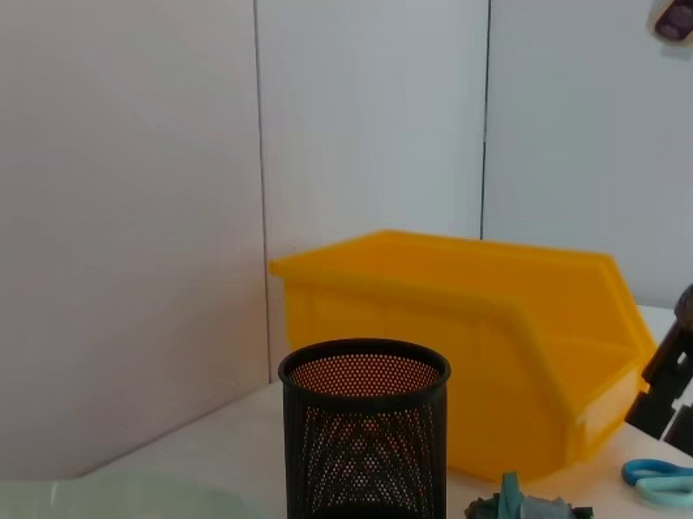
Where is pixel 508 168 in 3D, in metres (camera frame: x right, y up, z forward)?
(0.187, 0.105, 0.937)

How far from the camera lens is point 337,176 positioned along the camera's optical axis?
0.694 meters

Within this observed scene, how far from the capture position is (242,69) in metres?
0.575

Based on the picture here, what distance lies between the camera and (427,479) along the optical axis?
37.2 centimetres

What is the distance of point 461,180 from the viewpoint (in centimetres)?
90.8

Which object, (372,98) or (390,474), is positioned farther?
(372,98)

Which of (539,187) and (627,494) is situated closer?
(627,494)

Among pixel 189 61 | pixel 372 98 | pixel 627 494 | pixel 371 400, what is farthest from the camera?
pixel 372 98

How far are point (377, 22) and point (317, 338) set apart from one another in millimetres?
328

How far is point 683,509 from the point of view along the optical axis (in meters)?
0.454

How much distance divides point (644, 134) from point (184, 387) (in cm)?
56.2

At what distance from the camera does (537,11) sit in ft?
2.914

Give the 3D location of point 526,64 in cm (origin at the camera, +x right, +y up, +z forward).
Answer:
(19.9, 21.7, 90.5)

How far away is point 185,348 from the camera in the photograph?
0.557 metres

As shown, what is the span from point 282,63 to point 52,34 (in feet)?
0.684

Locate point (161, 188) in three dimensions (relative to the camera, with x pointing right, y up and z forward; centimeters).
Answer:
(-12.2, 4.7, 52.0)

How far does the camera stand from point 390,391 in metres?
0.426

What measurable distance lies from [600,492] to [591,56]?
21.24 inches

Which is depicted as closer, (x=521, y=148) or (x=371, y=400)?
(x=371, y=400)

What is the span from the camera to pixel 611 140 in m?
0.872

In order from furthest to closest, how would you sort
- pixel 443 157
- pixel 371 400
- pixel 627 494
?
pixel 443 157 → pixel 627 494 → pixel 371 400

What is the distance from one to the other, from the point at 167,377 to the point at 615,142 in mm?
563

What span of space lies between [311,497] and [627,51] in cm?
65.4
